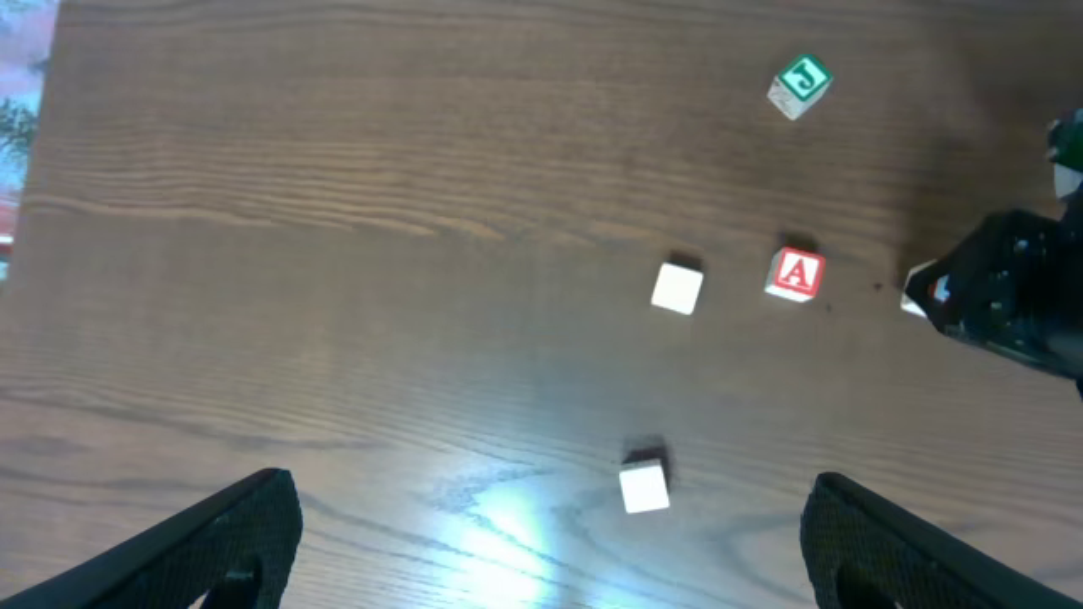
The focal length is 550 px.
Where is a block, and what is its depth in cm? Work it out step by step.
Pixel: (802, 82)
Edges: (783, 69), (816, 102)
Apparent size = √((816 - 783)² + (102 - 69)²) = 47 px
True size ≈ 3.5 cm
Distance from the camera = focal length · true size / apparent size = 550 · 3.5 / 47 = 41.0 cm
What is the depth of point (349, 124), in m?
0.500
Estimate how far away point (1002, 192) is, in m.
0.400
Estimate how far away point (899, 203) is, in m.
0.411
